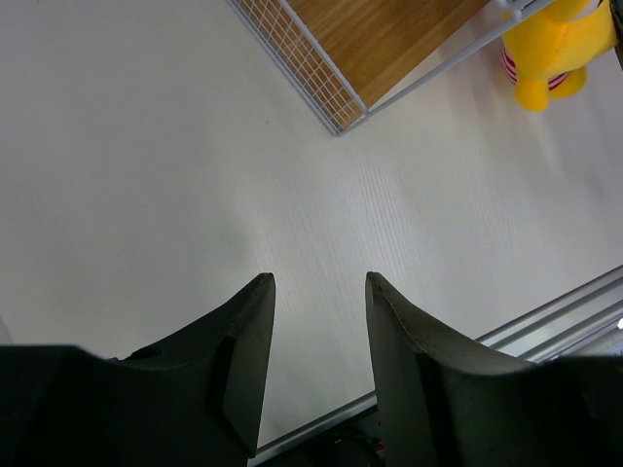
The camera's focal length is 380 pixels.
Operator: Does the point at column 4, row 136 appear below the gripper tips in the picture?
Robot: no
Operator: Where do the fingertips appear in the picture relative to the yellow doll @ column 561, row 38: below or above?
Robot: below
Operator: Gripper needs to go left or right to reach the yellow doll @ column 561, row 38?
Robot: right
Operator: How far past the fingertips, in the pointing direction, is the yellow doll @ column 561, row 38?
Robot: 22.5 cm
